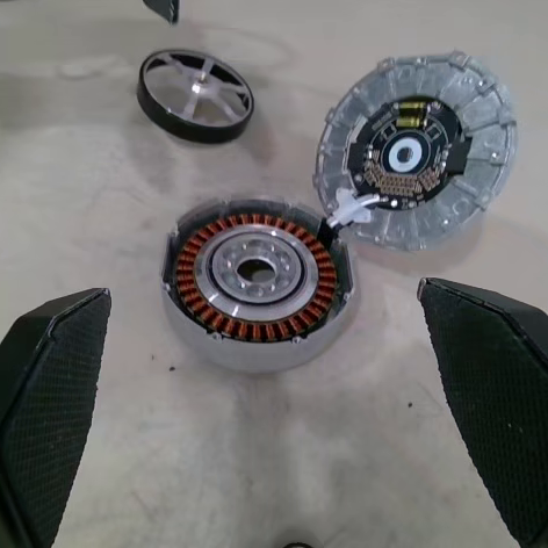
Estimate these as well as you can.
The width across the spoked rotor at <197, 95> works out to 8.1 cm.
Measured from the camera, the spoked rotor at <197, 95> is 31.0 cm away.
